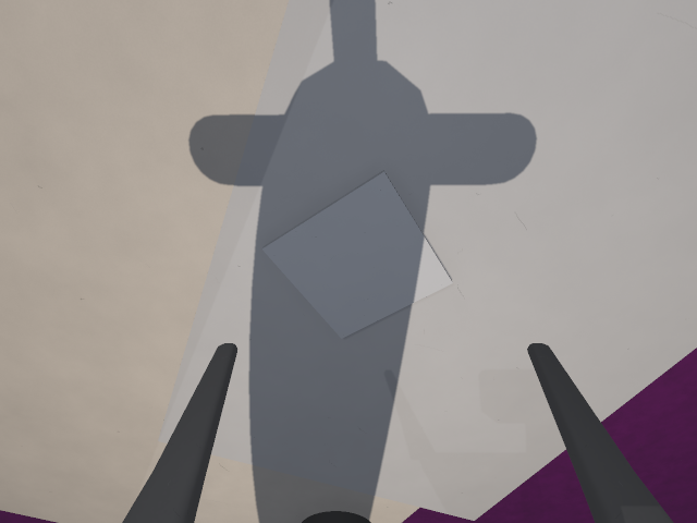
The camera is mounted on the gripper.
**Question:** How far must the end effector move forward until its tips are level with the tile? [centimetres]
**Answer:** Still 10.4 centimeters.

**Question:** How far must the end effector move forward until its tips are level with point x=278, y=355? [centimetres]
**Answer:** Still 8.6 centimeters.

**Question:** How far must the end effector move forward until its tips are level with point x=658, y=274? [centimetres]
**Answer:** Still 10.4 centimeters.

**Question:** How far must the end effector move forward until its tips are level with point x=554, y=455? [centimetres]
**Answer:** Still 5.5 centimeters.

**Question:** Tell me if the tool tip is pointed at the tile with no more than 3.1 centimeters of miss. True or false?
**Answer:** false

